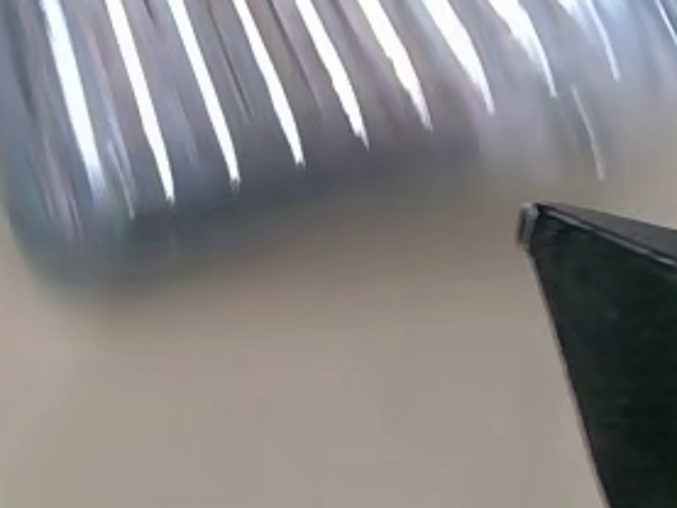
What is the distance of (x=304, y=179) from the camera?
0.18m

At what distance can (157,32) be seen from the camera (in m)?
0.20

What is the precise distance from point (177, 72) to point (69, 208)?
0.04m

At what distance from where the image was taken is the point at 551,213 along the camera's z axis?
104 mm

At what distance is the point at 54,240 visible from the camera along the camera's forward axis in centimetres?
17.2

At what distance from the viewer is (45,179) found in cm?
17.9

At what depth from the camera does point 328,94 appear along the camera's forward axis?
193 millimetres

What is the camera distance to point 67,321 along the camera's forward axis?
0.17 m

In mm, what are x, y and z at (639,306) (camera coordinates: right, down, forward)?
(24, 4, 87)

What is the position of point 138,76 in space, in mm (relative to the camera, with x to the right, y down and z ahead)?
(-41, -36, 193)

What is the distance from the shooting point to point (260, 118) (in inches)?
7.46

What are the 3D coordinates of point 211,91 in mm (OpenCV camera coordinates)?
(-26, -33, 193)

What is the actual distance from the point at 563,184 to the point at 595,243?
9.4cm

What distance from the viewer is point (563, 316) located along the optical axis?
101 mm

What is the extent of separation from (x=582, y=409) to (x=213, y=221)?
9.3 cm
